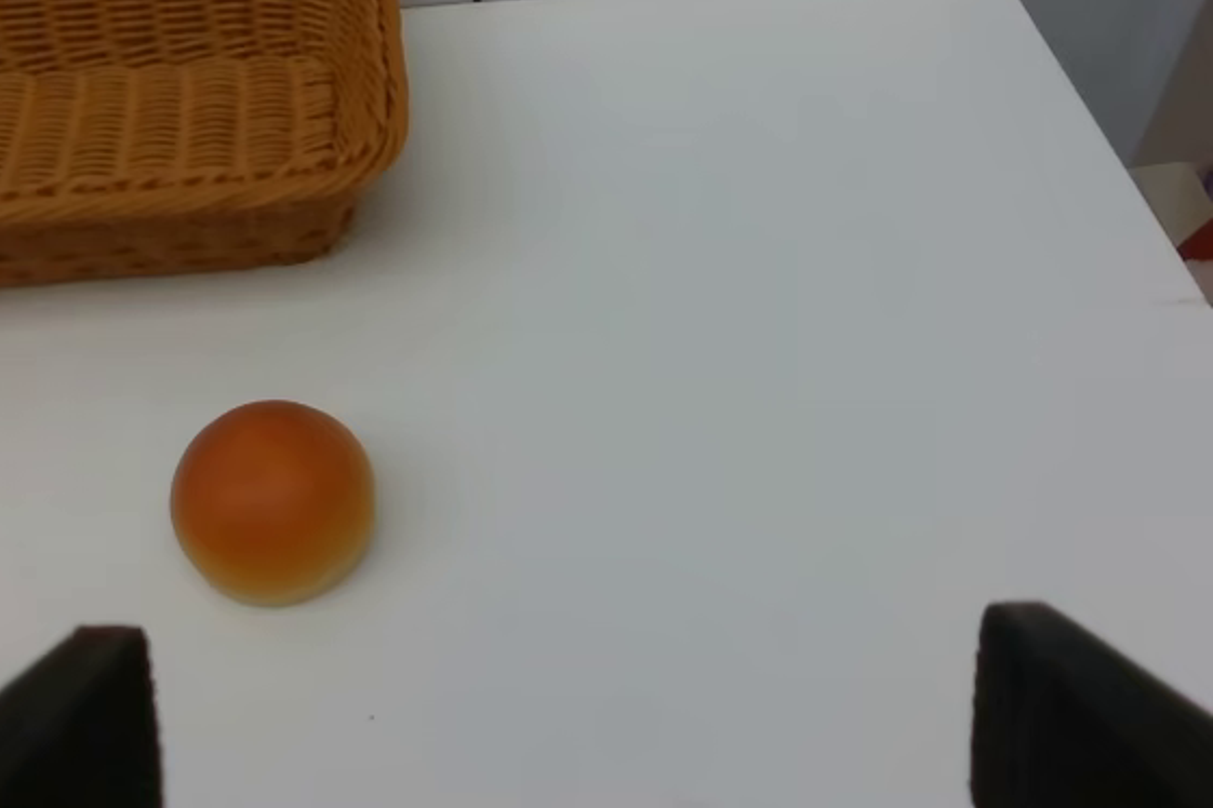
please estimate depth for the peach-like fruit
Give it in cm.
41.1 cm.

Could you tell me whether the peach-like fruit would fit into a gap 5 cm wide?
No.

